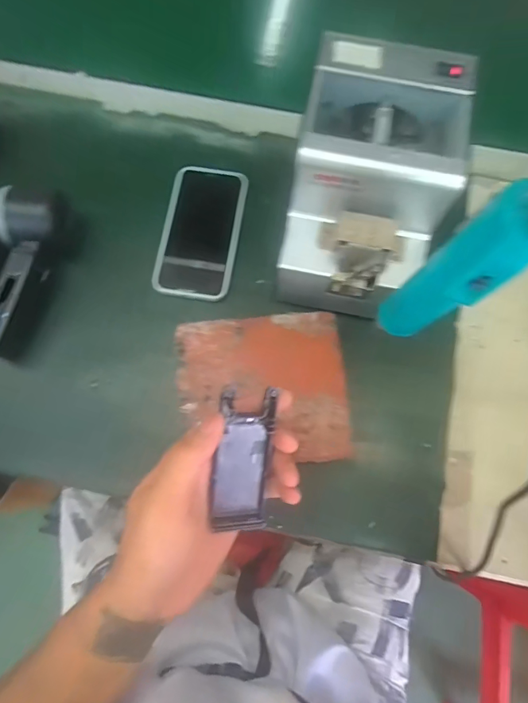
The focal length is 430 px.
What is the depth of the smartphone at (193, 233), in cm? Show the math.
Edges: (213, 168), (188, 297)
Real size across the line of sight ≈ 13.6 cm
Size in pixels = √((213 − 188)² + (297 − 168)²) = 131 px
Distance = focal length × real size ÷ size in pixels = 430 × 13.6 ÷ 131 = 44.6 cm
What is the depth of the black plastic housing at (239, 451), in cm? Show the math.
Edges: (234, 390), (218, 531)
Real size across the line of sight ≈ 9.7 cm
Size in pixels = √((234 − 218)² + (531 − 390)²) = 142 px
Distance = focal length × real size ÷ size in pixels = 430 × 9.7 ÷ 142 = 29.4 cm
